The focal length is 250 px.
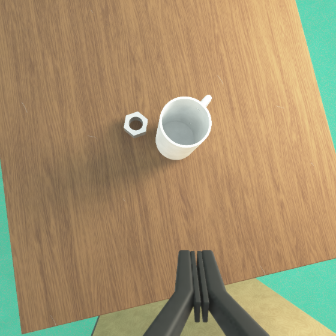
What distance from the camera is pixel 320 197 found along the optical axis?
485mm

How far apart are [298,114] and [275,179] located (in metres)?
0.139

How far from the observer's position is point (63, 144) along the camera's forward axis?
1.475 ft

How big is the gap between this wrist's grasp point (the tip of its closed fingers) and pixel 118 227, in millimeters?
348

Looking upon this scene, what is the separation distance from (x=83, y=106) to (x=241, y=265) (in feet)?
1.324

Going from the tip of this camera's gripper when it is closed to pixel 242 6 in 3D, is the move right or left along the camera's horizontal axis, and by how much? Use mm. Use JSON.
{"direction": "right", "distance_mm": 140}

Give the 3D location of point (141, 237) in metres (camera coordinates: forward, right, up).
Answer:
(0.443, -0.045, -0.122)

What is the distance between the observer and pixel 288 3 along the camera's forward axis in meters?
0.531

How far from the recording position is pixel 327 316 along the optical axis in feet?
4.575

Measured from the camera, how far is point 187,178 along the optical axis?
46.4 cm

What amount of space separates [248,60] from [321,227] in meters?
0.351

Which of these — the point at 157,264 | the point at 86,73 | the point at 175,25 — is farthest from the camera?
the point at 175,25

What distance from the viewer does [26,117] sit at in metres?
0.449

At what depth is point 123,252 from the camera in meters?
0.437

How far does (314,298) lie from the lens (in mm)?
1400

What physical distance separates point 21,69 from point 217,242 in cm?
47.0

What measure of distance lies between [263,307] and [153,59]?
789 mm

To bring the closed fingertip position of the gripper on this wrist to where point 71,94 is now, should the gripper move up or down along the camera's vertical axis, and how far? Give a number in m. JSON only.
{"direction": "up", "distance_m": 0.175}

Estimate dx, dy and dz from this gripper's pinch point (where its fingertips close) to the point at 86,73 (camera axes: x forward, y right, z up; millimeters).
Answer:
(356, -163, 215)

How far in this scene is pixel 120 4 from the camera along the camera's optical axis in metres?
0.494

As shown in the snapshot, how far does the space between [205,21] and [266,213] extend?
39.4 cm

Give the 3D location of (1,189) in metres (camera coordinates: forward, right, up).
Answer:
(1.311, -0.858, -0.110)

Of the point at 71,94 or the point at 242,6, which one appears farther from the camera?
the point at 242,6

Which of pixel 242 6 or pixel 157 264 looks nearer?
pixel 157 264

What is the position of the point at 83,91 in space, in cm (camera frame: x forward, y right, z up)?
(46.5, -15.4, 14.0)

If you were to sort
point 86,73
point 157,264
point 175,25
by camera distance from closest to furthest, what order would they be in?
point 157,264 → point 86,73 → point 175,25

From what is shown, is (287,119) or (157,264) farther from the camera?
(287,119)
